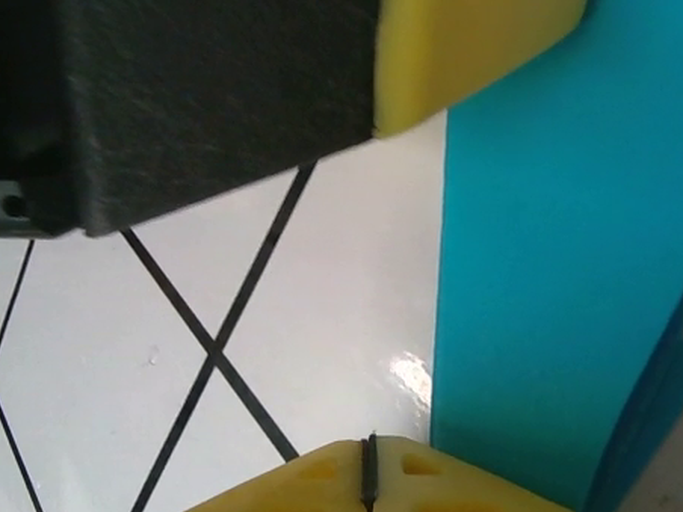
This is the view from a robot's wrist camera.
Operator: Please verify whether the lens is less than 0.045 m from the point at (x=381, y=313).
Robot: No.
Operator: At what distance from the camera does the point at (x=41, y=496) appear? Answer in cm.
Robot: 19.3 cm.
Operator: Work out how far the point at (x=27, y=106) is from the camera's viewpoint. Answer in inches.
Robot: 2.7 in.
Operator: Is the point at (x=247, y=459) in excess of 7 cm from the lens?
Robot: Yes.
